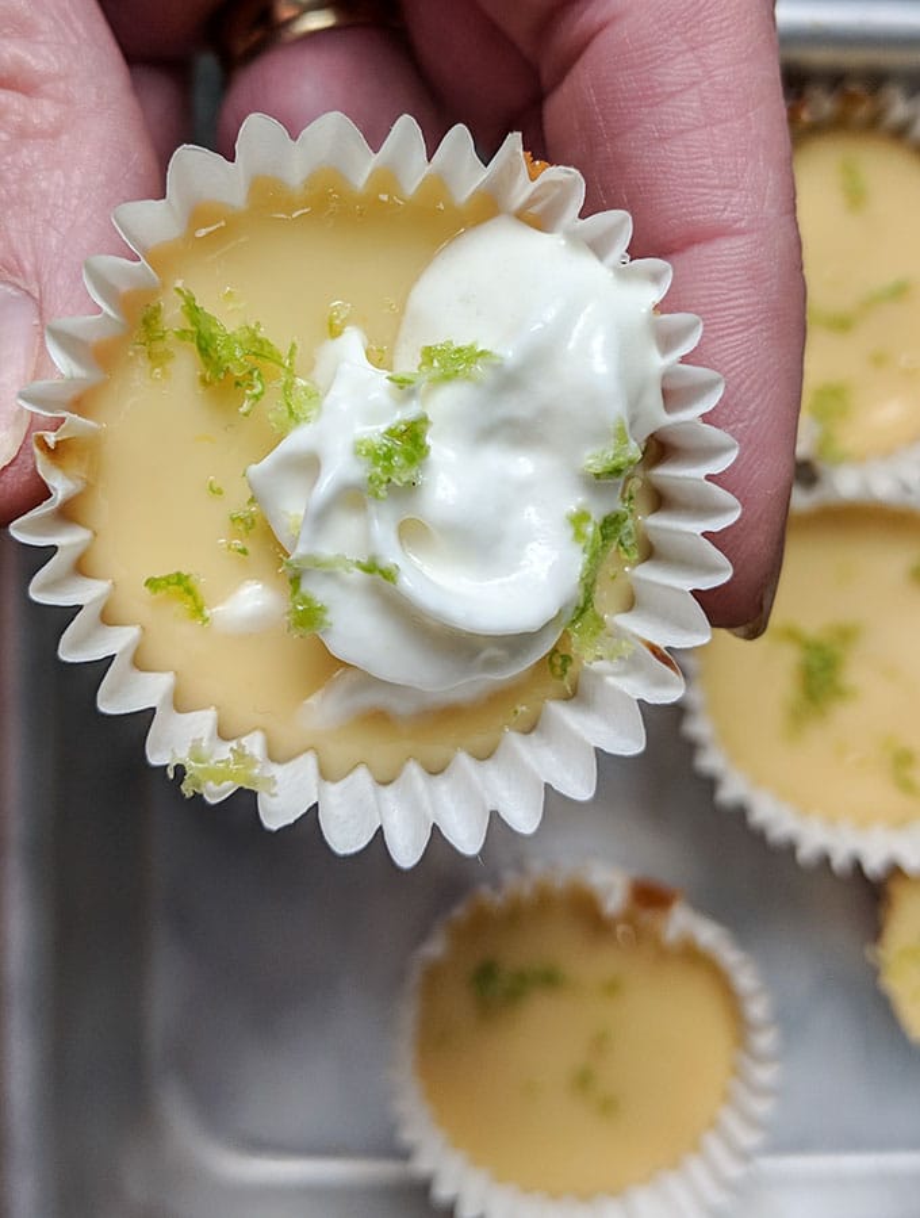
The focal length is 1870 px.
The distance from the camera to the yellow lime custard filling at (240,414) comes out to 16.4 cm.
The z-distance from the camera to the pleated paper wrapper at (652,579) is 17.0 cm.
The z-distance from the camera to pixel (125,1035) is 24.3 cm.
The estimated depth of the whipped cream dollop from the camera is 15.3 cm.
From where the picture was taken, pixel (145,525) is about 16.3 cm away.
Pixel (582,1034) is at a depth of 24.5 cm.
